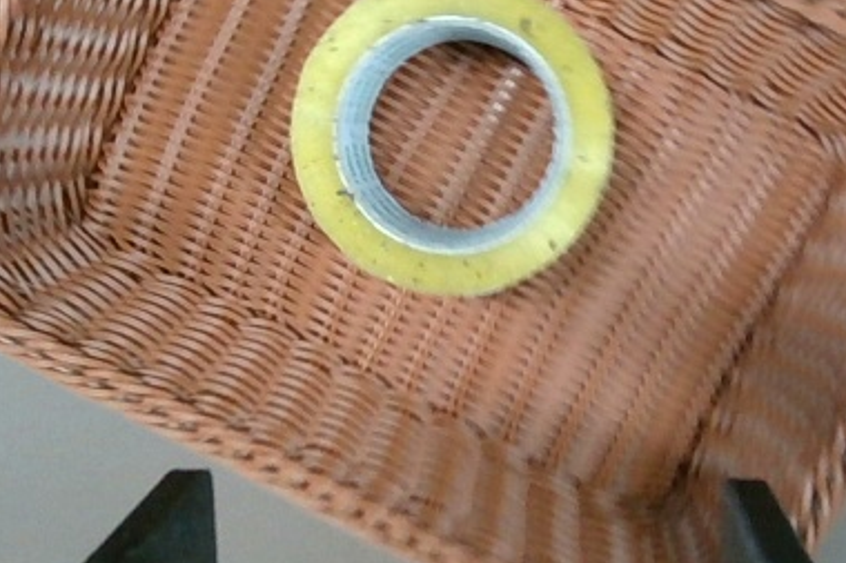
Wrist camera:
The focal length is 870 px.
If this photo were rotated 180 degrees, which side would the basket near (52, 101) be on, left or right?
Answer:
right
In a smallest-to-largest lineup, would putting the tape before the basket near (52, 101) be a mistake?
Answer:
no
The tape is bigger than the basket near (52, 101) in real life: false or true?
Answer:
false
